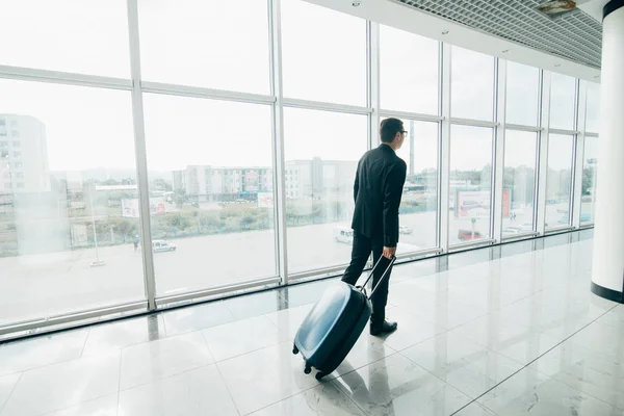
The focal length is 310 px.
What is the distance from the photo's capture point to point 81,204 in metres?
2.88

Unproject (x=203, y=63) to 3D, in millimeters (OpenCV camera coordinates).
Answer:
(-1139, -1509, 3264)

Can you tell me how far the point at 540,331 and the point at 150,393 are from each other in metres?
2.86

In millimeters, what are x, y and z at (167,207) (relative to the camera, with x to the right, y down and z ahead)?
(-1496, -5, 3236)

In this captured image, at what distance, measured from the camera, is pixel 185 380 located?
195cm

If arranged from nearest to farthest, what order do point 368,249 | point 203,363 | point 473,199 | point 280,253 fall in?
point 203,363 < point 368,249 < point 280,253 < point 473,199

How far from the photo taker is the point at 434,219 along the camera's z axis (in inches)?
204

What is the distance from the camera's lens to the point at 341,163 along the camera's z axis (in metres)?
4.32

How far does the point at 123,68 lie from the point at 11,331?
2463 millimetres

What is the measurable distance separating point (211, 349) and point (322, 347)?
3.16 feet

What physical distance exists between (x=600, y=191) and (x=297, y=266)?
133 inches

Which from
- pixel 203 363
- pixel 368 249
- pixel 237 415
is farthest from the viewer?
pixel 368 249

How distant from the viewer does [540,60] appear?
4.42 m

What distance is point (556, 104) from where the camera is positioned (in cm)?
657

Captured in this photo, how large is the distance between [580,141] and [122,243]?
364 inches

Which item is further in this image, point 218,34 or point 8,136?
point 218,34

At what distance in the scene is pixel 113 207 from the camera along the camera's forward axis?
2996 mm

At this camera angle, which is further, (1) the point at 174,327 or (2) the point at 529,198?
(2) the point at 529,198

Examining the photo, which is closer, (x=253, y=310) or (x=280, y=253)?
(x=253, y=310)

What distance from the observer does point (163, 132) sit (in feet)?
10.4

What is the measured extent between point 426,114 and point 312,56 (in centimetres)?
206

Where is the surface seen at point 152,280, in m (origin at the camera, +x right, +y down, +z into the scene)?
(-1.58, 0.72, 3.08)

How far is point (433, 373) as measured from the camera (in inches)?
77.2
